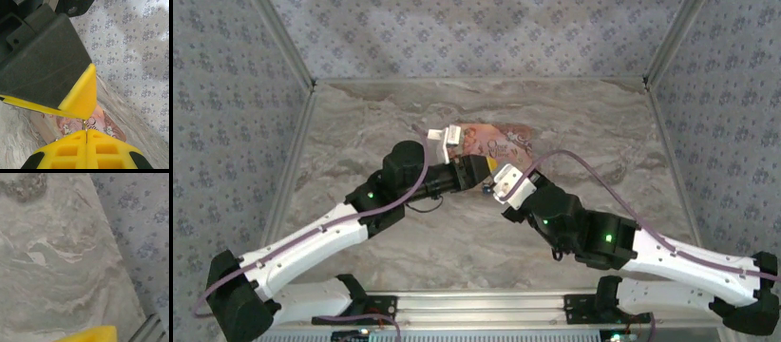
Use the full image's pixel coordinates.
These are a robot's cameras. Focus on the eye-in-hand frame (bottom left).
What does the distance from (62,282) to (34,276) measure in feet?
0.189

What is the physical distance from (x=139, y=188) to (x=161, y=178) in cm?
5.2

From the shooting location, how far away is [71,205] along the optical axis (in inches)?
24.11

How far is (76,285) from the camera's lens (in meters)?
0.568

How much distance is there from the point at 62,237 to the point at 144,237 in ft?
0.719

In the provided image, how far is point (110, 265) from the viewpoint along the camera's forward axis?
66.6 cm

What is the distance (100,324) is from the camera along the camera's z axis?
59.4 centimetres

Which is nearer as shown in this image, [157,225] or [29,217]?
[29,217]

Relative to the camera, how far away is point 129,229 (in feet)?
2.398

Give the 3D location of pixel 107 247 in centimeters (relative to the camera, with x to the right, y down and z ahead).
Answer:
(4.5, -1.9, 67.3)

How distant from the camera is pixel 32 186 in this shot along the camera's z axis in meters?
0.546

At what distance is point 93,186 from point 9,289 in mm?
312

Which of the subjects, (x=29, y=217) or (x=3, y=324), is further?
(x=29, y=217)

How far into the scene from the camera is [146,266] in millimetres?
734

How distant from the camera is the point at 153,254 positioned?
71.9 cm

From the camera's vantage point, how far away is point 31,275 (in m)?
0.497

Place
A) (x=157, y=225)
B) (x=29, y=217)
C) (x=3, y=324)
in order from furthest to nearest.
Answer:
(x=157, y=225)
(x=29, y=217)
(x=3, y=324)

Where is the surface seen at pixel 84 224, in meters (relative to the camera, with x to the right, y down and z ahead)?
(0.001, -0.061, 0.630)

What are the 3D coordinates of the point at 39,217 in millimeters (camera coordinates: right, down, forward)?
(-68, -63, 540)

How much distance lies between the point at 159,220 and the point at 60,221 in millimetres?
225

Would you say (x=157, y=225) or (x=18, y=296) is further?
(x=157, y=225)

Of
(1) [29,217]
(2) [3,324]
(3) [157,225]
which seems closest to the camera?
(2) [3,324]

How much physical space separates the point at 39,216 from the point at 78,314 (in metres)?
0.163
